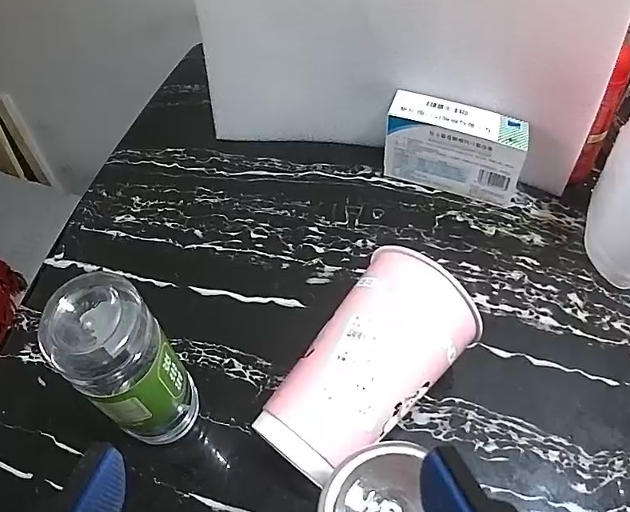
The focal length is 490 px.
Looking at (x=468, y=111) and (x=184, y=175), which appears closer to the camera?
(x=468, y=111)

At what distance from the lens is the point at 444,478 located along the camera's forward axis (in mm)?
102

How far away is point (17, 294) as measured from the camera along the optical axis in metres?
0.752

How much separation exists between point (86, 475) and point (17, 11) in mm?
866

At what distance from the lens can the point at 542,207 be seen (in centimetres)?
43.9

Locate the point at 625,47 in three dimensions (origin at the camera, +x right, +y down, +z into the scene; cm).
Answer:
(28.7, -19.9, 35.8)

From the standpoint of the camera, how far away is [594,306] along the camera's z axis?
37.2 centimetres

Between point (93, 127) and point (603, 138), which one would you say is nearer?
point (603, 138)

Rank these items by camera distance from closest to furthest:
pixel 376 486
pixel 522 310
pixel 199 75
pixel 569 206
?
pixel 376 486
pixel 522 310
pixel 569 206
pixel 199 75

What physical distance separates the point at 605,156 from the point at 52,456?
0.578 m

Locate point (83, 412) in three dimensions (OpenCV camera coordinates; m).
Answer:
(-0.175, 0.116, 0.329)

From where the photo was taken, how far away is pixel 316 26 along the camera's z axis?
0.395 meters

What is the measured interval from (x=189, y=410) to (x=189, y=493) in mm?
57

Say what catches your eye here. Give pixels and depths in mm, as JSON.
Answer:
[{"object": "pink cup", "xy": [367, 362], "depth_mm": 270}]

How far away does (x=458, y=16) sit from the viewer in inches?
13.71

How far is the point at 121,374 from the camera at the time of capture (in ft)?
0.749

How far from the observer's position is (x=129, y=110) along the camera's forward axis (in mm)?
805

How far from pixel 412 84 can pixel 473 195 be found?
11.5cm
